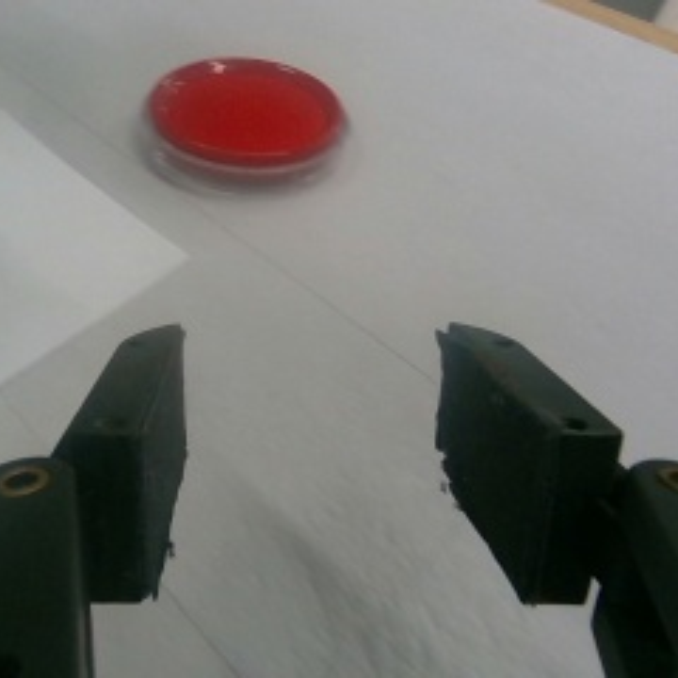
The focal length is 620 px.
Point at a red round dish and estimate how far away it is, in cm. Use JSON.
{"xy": [244, 111], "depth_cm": 23.7}
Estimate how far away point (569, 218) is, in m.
0.228
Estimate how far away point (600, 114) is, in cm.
28.2
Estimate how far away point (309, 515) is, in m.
0.144
